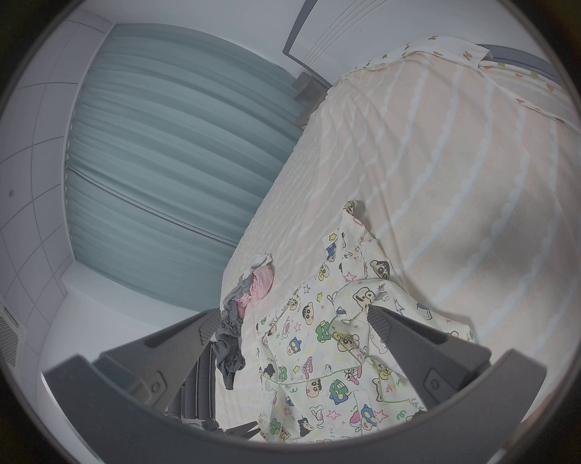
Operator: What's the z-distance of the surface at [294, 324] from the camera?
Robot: 0.381 metres
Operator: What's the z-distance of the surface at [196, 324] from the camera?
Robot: 0.063 metres
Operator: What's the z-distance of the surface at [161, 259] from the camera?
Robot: 1.572 metres
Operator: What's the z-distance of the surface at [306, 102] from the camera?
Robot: 1.136 metres
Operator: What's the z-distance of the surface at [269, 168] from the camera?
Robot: 1.371 metres
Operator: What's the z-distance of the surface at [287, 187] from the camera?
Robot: 0.858 metres
